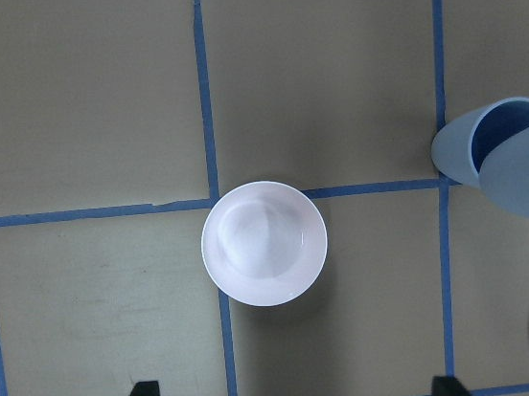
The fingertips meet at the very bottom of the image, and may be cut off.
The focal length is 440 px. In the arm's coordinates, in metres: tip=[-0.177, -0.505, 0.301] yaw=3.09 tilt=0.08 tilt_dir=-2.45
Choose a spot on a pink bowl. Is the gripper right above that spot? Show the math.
Pink bowl: pixel (264, 243)
Going straight down, the gripper lands at: (255, 267)
Gap right in the picture: about 0.010 m
Gap up in the picture: about 0.025 m
Picture right, in the arm's axes = (cos(yaw), sin(yaw)) = (cos(3.09), sin(3.09)) = (-0.999, 0.052)
Picture up, in the arm's axes = (-sin(yaw), cos(yaw)) = (-0.052, -0.999)
Move = gap right * picture right + gap up * picture up = 0.010 * (-0.999, 0.052) + 0.025 * (-0.052, -0.999) = (-0.011, -0.024) m
Goal = tip + move = (-0.177, -0.505) + (-0.011, -0.024) = (-0.188, -0.529) m
Length of the move = sqrt((-0.011)^2 + (-0.024)^2) = 0.026 m
Lined up (within 0.02 m)? 0.026 >= 0.02, so no
